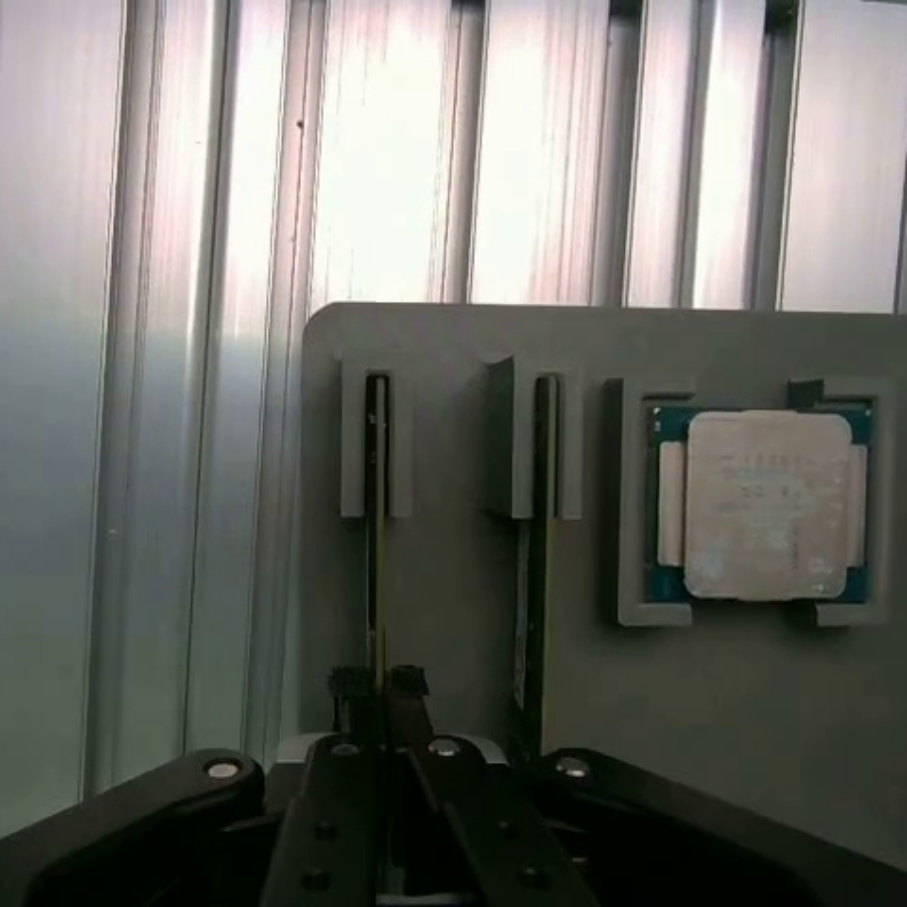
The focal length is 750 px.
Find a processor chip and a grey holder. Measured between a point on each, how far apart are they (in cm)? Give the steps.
Processor chip: at (762, 503), depth ≈ 16.8 cm
Grey holder: at (460, 378), depth ≈ 17.8 cm
Difference in the image plane ≈ 7.3 cm
Depth difference = 17.8 − 16.8 = 1.0 cm
Distance = √(difference in the image plane² + depth difference²) = √(7.3² + 1.0²) = 7.4 cm
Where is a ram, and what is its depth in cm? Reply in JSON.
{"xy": [378, 531], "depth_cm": 15.7}
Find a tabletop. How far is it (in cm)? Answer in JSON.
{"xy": [27, 378], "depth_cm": 18.2}
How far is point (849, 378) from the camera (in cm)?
17.0
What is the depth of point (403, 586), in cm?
17.8
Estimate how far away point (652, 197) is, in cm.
18.6
